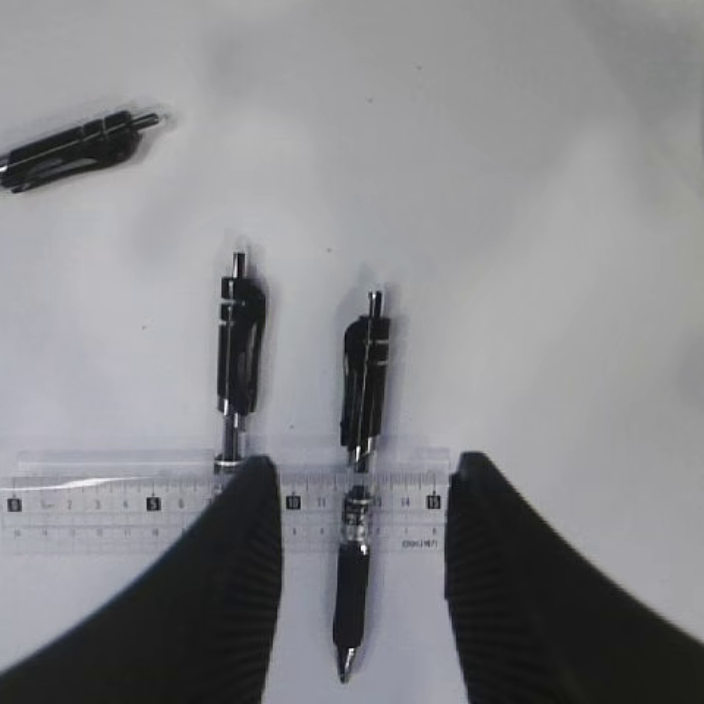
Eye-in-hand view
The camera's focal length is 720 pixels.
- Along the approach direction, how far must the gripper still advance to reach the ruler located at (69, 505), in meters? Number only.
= 0.116
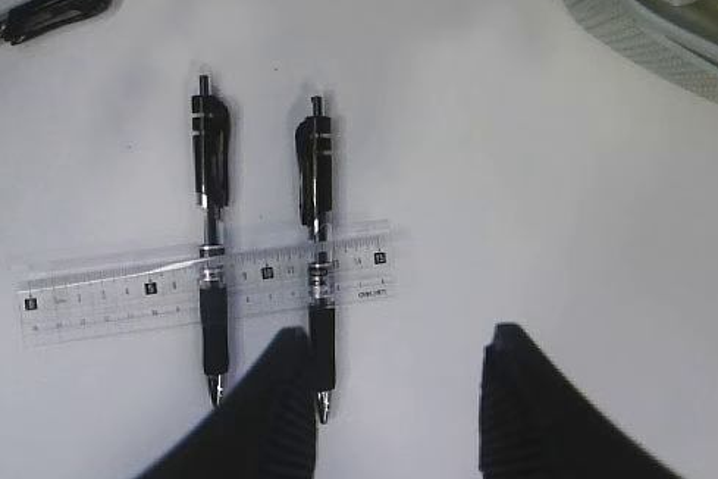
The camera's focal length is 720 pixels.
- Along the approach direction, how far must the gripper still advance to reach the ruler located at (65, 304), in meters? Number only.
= 0.172
